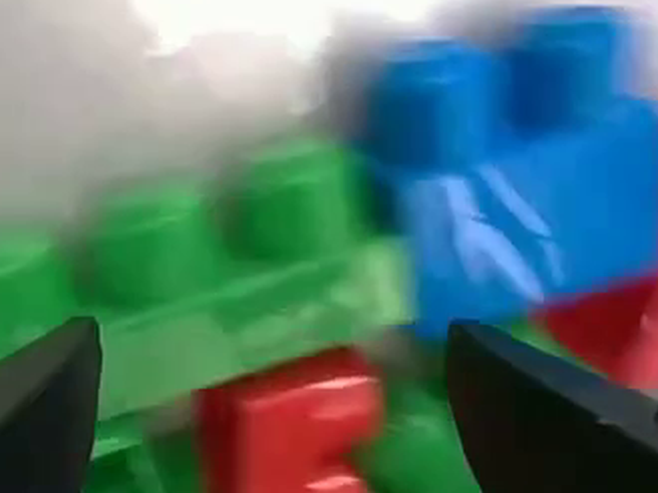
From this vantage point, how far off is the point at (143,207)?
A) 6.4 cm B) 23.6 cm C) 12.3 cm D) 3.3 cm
C)
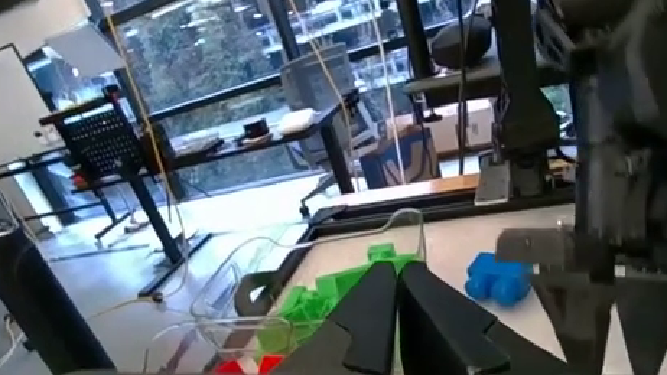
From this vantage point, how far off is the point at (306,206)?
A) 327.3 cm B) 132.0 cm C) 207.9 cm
A)
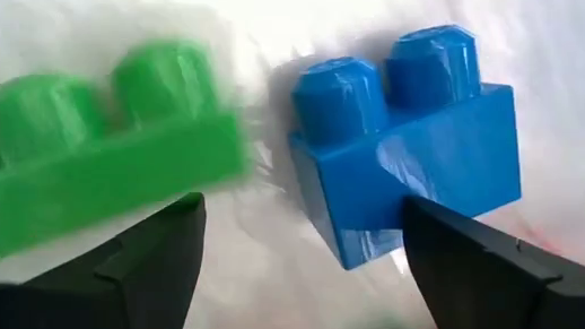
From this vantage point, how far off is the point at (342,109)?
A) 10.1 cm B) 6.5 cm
A)
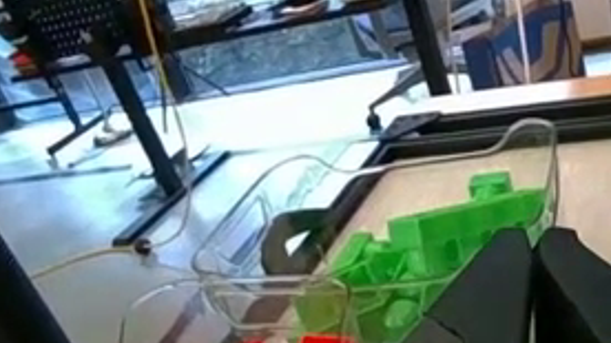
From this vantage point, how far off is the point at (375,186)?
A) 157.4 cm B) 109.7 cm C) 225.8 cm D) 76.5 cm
D)
